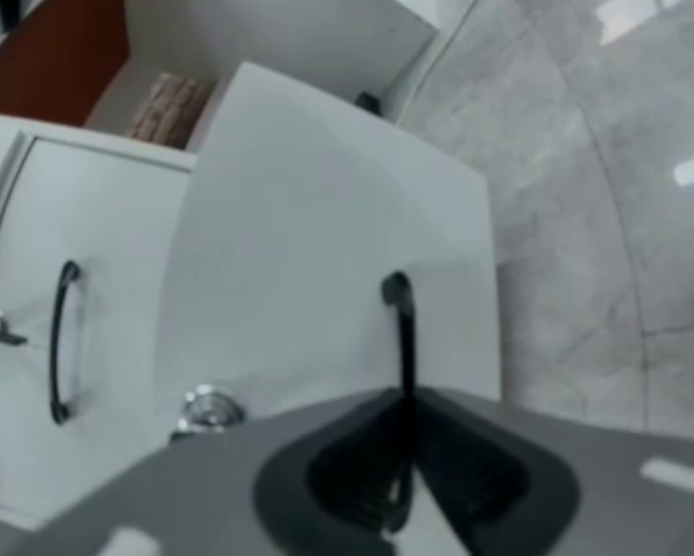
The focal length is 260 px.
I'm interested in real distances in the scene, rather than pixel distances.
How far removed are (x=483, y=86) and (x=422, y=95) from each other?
7.14 inches

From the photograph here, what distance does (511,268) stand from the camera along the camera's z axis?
236 millimetres

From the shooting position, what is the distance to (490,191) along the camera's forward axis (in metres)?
0.27

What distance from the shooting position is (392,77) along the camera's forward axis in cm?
57.6

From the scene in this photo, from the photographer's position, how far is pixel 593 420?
0.458 feet

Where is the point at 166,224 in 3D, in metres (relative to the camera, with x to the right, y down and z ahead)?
(-0.143, -0.039, 0.193)

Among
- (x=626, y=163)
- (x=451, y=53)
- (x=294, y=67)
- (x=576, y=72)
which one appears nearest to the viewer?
(x=626, y=163)

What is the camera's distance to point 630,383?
0.12m

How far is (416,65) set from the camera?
0.48m

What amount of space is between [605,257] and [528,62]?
0.28 metres

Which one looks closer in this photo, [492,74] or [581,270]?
[581,270]

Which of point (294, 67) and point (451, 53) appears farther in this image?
point (294, 67)

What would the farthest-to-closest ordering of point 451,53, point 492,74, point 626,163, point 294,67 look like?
point 294,67 → point 451,53 → point 492,74 → point 626,163

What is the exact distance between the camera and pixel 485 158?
0.927 ft

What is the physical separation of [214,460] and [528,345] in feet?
0.82

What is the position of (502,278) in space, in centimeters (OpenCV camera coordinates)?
(16.1, 0.3, 24.4)

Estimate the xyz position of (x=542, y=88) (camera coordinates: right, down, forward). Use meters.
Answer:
(0.215, -0.220, 0.203)

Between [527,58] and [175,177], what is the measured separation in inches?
16.49

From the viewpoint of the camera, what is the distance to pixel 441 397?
0.305 ft

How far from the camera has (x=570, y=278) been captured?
176 millimetres

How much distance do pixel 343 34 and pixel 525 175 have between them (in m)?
0.55

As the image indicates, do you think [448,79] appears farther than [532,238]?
Yes

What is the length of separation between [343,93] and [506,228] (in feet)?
2.12
